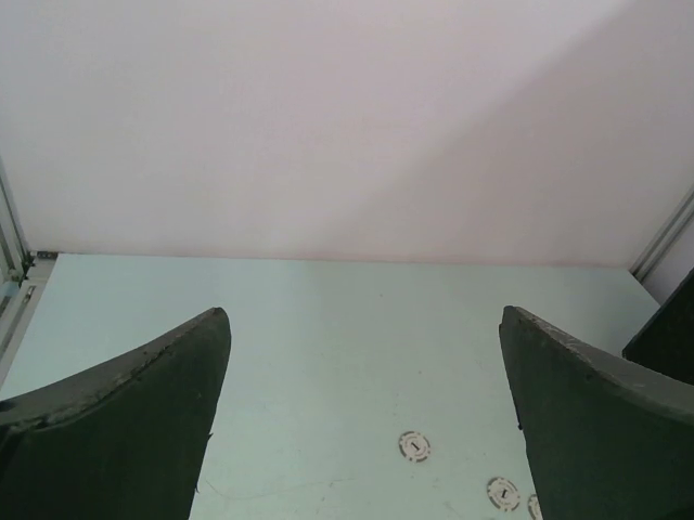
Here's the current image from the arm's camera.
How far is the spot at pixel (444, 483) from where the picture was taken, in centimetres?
approx. 55.3 centimetres

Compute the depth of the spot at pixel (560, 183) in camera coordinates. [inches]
approx. 31.9 inches

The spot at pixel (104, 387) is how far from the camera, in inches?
approx. 3.3 inches

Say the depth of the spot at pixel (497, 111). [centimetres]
approx. 69.9 centimetres

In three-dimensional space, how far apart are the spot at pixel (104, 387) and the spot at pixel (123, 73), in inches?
approx. 23.9 inches

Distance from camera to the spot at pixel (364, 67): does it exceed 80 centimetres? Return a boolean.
false

